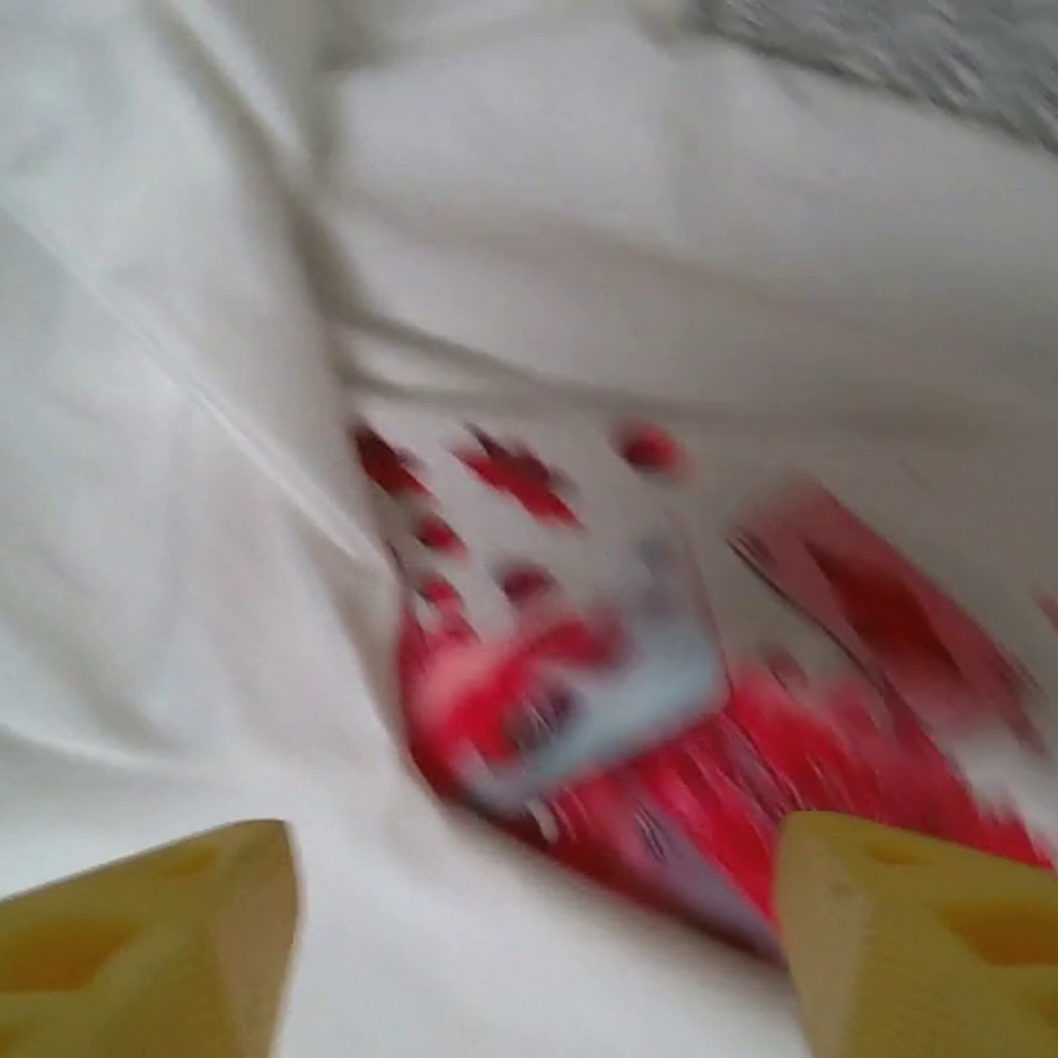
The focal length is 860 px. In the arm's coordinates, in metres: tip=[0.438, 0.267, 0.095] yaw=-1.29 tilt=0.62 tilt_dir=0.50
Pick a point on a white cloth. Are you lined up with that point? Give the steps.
White cloth: at (109, 594)
Spot straight below the gripper: (594, 776)
Offset right in the image ≈ -0.105 m
Offset up in the image ≈ 0.039 m
Image right, in the arm's axes = (cos(yaw), sin(yaw)) = (cos(-1.29), sin(-1.29)) = (0.277, -0.961)
Image up, in the arm's axes = (-sin(yaw), cos(yaw)) = (0.961, 0.277)
Move = offset right × image right + offset up × image up = -0.105 × (0.277, -0.961) + 0.039 × (0.961, 0.277) = (0.008, 0.112) m
New position = tip + move = (0.438, 0.267) + (0.008, 0.112) = (0.446, 0.379) m
Distance to move = √(0.008² + 0.112²) = 0.112 m
Lined up (within 0.02 m)? 0.112 ≥ 0.02, so no
